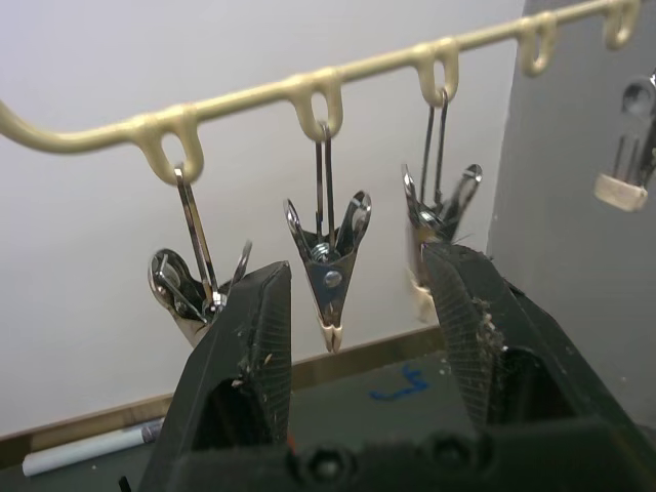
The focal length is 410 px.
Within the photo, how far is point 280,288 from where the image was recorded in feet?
0.30

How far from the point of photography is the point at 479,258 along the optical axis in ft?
0.29

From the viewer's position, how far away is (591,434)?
5.2 cm

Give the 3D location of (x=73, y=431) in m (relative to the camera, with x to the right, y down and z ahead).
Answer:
(-0.588, 0.426, 0.908)

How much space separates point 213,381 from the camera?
0.07m

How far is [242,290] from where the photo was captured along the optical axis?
8.6 cm

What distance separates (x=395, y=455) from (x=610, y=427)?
0.03 meters

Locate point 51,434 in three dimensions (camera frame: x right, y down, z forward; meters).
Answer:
(-0.630, 0.429, 0.898)

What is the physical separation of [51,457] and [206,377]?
110.8cm

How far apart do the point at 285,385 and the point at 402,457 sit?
35mm

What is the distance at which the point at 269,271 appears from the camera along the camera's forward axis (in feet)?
0.32

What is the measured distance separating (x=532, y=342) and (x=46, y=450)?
3.806ft

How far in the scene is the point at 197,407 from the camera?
0.06m

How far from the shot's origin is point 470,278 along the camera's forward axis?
0.08 meters

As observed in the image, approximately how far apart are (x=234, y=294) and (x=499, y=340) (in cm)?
5.2

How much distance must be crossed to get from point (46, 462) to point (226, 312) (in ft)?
3.63

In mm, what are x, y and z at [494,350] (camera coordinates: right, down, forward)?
(27, 17, 66)

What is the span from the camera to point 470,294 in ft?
0.25
